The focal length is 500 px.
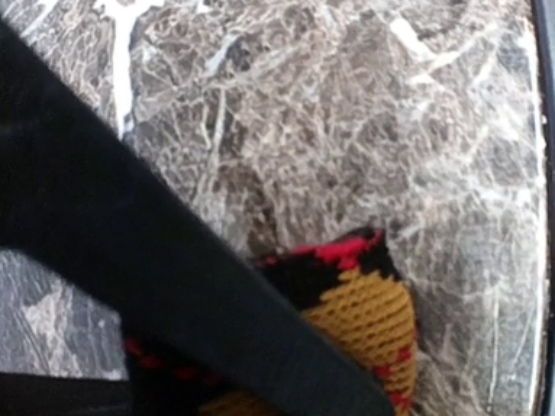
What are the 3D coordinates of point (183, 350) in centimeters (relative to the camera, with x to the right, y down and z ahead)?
(-0.8, 1.2, 4.1)

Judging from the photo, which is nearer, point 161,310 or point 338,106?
point 161,310

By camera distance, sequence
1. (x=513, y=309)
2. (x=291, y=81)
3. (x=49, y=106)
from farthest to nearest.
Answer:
(x=291, y=81), (x=513, y=309), (x=49, y=106)

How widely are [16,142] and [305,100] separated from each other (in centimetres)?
8.2

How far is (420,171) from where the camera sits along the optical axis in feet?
0.306

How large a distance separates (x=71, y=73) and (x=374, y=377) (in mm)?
115

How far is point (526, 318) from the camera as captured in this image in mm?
83

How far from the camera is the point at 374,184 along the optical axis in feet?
0.317

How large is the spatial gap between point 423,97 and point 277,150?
0.032 m

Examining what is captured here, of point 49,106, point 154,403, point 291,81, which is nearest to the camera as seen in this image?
point 49,106

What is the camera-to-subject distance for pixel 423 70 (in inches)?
3.72

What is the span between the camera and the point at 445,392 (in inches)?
3.45

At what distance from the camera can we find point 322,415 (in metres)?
0.057

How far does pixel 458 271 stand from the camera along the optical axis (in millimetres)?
89

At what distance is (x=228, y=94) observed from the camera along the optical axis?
11.0 cm

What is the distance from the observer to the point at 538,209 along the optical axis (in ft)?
0.277

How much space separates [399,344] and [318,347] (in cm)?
2.2

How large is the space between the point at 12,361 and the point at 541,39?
162 millimetres

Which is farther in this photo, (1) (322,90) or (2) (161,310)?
(1) (322,90)

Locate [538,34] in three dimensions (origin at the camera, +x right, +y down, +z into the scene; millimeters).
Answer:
(52, -35, 86)

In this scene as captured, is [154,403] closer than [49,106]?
No

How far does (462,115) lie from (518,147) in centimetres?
1.2

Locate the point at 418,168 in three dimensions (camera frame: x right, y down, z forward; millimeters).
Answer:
(27, -8, 94)
